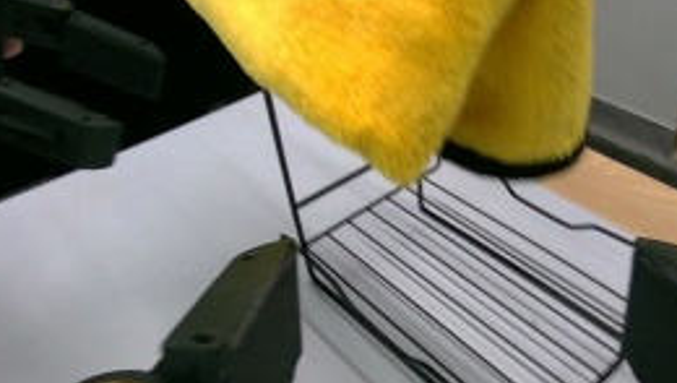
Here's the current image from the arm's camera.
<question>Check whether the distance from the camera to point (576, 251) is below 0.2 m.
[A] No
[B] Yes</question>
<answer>[A]</answer>
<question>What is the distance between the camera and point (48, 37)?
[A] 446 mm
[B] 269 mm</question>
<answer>[B]</answer>
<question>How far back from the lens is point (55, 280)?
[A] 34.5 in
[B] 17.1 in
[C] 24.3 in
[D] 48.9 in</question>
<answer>[B]</answer>
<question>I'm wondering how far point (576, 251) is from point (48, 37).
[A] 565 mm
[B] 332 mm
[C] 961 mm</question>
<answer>[B]</answer>
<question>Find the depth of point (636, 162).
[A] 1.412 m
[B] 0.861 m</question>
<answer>[A]</answer>
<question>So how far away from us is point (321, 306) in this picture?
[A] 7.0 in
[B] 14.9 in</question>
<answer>[B]</answer>
